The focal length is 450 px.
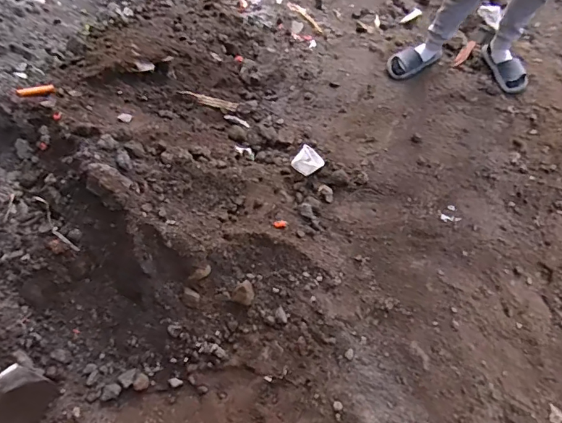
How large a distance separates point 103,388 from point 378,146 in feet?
4.054

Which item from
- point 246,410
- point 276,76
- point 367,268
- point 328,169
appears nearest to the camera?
point 246,410

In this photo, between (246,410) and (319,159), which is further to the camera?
(319,159)

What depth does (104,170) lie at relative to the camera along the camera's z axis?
4.138 feet

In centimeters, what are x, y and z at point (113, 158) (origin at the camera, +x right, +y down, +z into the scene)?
(-48.3, -15.3, 131.4)

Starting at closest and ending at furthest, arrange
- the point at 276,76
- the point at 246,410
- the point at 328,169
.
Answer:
the point at 246,410 → the point at 328,169 → the point at 276,76

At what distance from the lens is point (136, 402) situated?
1.298 meters

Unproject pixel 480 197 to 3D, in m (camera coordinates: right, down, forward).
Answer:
(0.718, -0.050, 1.632)

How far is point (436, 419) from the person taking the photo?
1.280 m

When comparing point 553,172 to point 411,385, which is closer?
point 411,385

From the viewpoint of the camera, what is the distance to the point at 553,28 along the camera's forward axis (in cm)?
212.3

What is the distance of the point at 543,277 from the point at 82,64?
1692mm

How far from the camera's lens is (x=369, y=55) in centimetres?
199.5

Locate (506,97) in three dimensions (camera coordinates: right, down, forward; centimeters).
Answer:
(92.1, -46.6, 185.9)

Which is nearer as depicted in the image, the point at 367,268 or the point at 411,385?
the point at 411,385

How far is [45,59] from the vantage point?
153.8 centimetres

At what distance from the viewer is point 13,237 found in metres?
1.291

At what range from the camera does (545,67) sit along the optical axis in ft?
6.383

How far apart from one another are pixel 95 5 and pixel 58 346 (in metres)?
1.460

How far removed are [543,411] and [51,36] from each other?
202.0cm

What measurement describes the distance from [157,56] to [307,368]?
1.166 meters

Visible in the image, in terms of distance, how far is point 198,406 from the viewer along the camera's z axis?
4.261 feet

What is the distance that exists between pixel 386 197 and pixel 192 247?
72.7 cm
